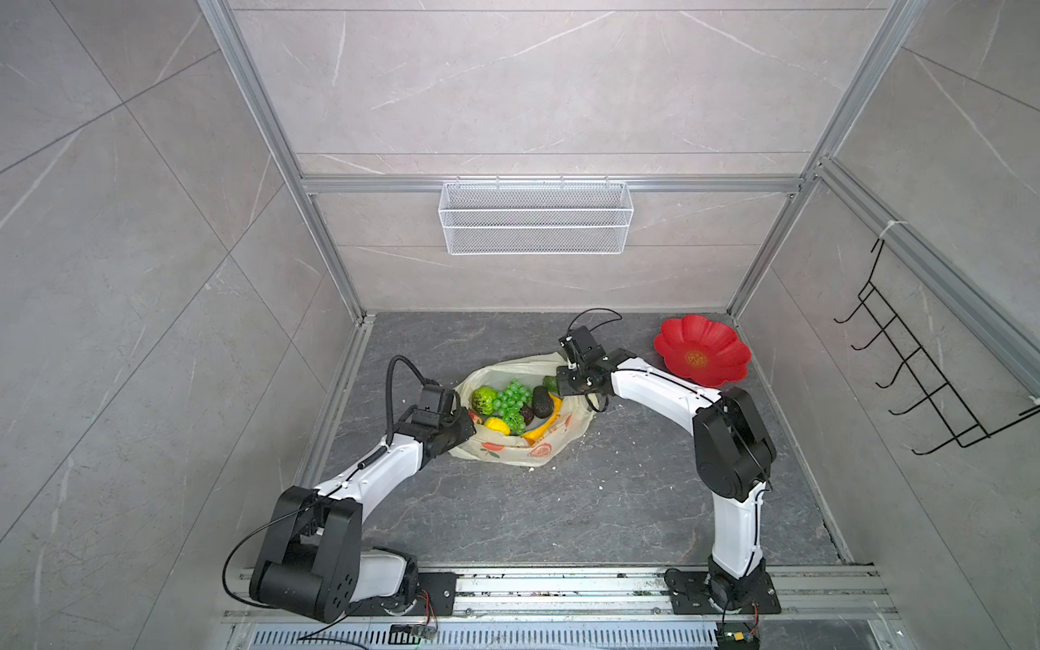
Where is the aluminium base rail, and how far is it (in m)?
(442, 609), 0.729 m
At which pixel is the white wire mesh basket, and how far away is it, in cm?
(469, 225), 95.5 cm
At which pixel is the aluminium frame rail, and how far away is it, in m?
(219, 13), 0.684 m
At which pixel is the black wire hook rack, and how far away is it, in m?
(967, 429), 0.589 m
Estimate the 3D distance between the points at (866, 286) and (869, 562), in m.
0.559
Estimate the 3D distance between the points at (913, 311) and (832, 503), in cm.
45.6
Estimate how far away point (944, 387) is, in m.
0.629
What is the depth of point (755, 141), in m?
0.879
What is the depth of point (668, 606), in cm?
74.2
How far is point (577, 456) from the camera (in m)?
0.930
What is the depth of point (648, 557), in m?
0.797
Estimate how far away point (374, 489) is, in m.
0.511
